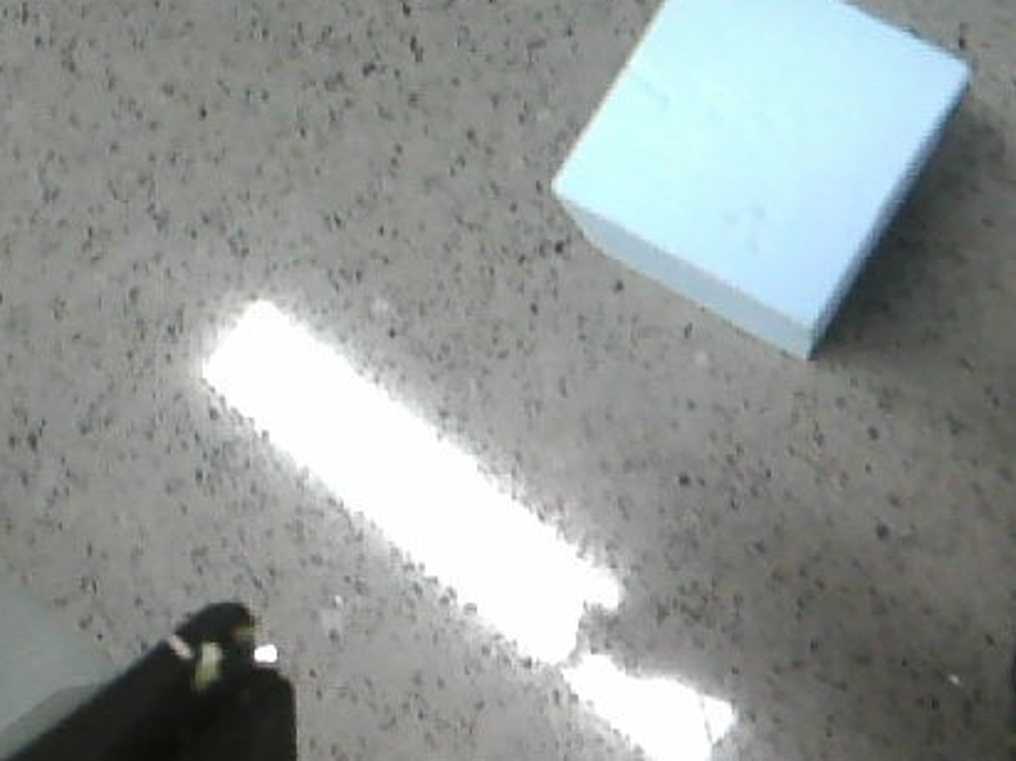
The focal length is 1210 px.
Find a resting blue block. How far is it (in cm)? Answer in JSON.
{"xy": [742, 166], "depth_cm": 23.2}
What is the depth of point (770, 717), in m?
0.279
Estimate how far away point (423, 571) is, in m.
0.293
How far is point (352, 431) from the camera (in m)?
0.299
